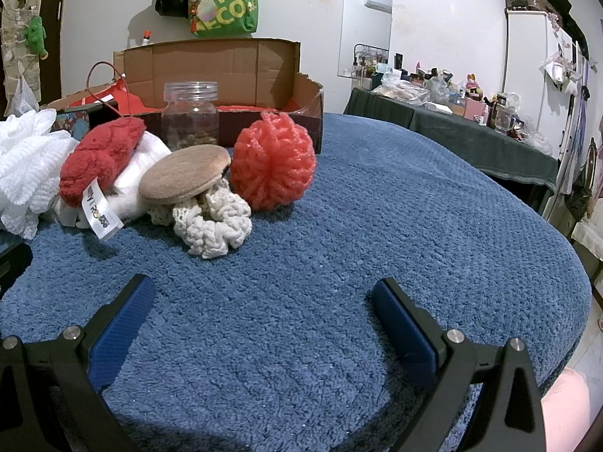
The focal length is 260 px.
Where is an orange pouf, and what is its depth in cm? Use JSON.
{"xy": [274, 158], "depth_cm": 13.5}
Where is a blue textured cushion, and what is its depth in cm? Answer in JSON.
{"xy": [262, 354], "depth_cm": 7.9}
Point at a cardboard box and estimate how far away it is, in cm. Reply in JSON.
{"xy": [255, 73], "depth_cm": 44.7}
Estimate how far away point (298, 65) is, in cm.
41.7
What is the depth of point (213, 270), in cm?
11.5
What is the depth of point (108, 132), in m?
0.13
